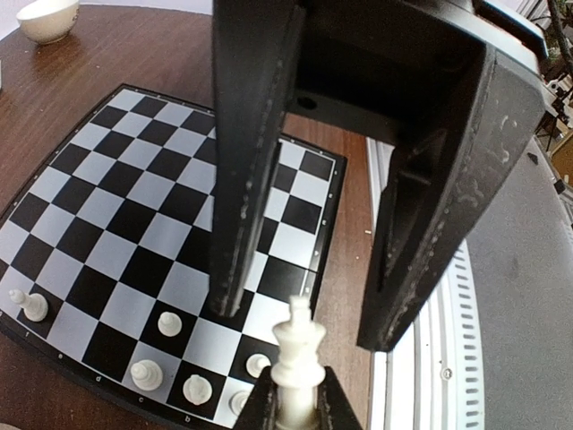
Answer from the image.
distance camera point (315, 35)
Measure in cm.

6.9 centimeters

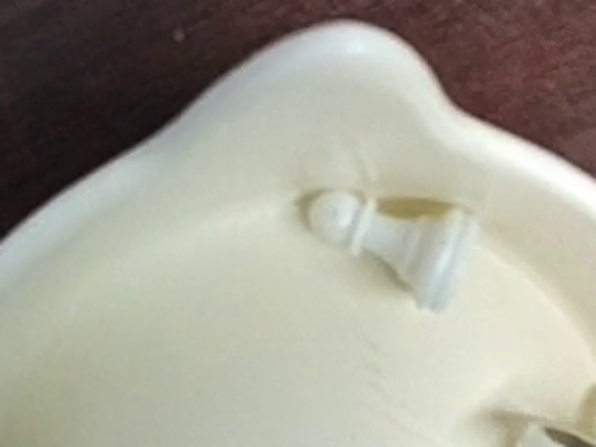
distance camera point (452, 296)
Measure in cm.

10.9 centimeters

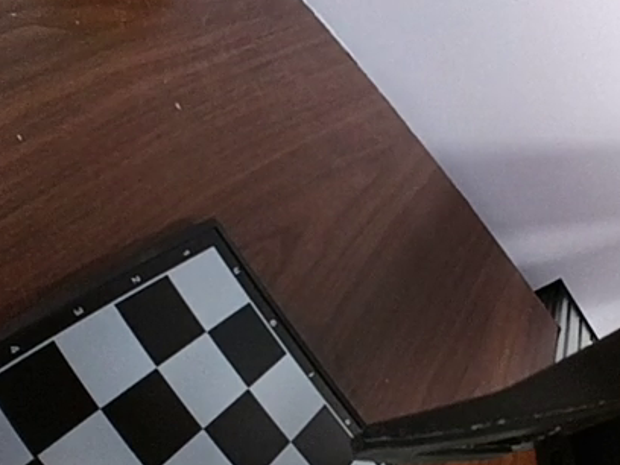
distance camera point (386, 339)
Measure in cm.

32.5 centimeters

